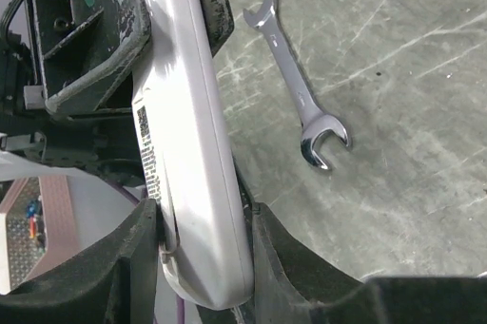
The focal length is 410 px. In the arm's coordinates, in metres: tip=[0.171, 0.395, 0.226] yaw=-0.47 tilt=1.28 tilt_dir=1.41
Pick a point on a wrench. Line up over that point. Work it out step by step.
Wrench: pixel (319, 123)
Spot straight below the gripper: (208, 208)
Error right in the picture ~ -0.081 m (as if seen from straight overhead; perspective puts the point's pixel right of the landing spot)
Error up in the picture ~ 0.109 m
Picture right, in the arm's axes = (cos(yaw), sin(yaw)) = (cos(-0.47), sin(-0.47)) = (0.892, -0.453)
Picture up, in the arm's axes = (-sin(yaw), cos(yaw)) = (0.453, 0.892)
Move = error right * picture right + error up * picture up = -0.081 * (0.892, -0.453) + 0.109 * (0.453, 0.892) = (-0.023, 0.134) m
Goal = tip + move = (0.171, 0.395) + (-0.023, 0.134) = (0.148, 0.529) m
Distance to move = sqrt((-0.023)**2 + 0.134**2) = 0.136 m
Lined up before the move (within 0.02 m)? 0.136 >= 0.02, so no
